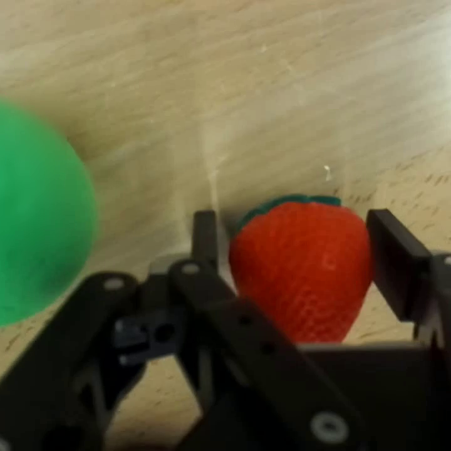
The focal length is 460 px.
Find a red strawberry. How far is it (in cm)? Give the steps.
Location: (304, 275)
Endpoints: (230, 269), (371, 269)
Span in the image = 371 - 230 = 141 px
True span ≈ 4.4 cm
Depth = focal length × true span / span in the image = 460 × 4.4 / 141 = 14.4 cm
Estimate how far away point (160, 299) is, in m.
0.115
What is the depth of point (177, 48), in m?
0.149
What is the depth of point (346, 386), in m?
0.083
